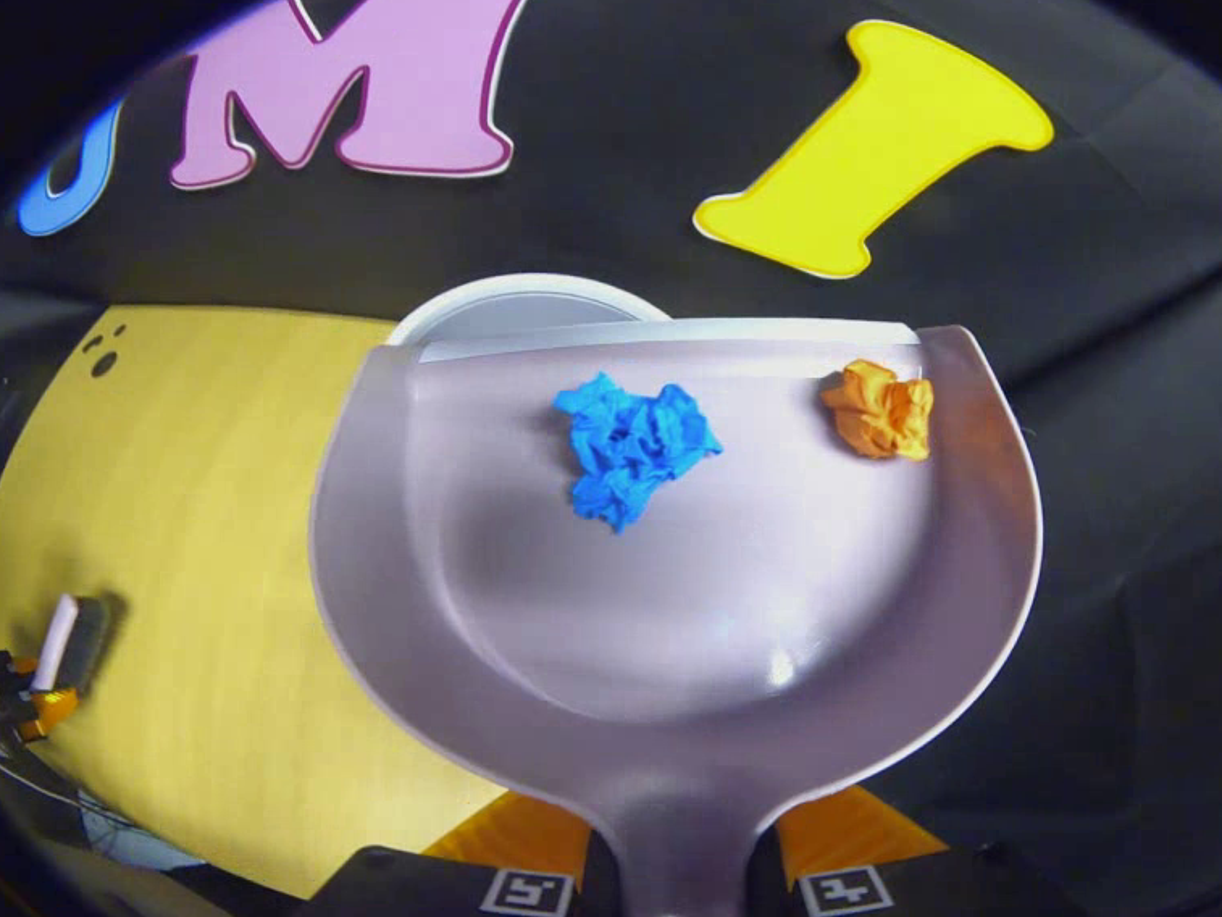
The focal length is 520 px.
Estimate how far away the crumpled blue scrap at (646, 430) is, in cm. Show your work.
True size ≈ 4.7 cm
Opposite edges: (572, 472), (697, 402)
Size in the image = sqrt((697 - 572)^2 + (472 - 402)^2) = 143 px
Distance from the camera = focal length * true size / size in the image = 520 * 4.7 / 143 = 17.1 cm
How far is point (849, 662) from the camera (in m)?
0.145
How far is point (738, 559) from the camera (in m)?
0.161
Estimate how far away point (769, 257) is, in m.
0.371
